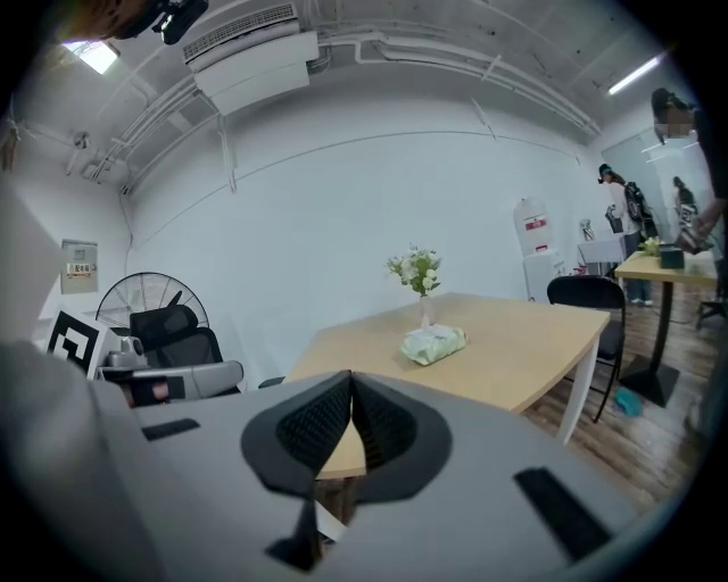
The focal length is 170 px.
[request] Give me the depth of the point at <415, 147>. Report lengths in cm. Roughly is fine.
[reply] 109
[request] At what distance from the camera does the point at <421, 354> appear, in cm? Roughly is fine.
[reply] 39
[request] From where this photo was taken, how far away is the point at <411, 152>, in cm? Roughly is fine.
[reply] 109
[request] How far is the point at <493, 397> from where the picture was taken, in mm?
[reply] 222
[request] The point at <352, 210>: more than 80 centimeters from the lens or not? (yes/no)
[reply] Yes
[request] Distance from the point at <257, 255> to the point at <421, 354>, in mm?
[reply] 1212
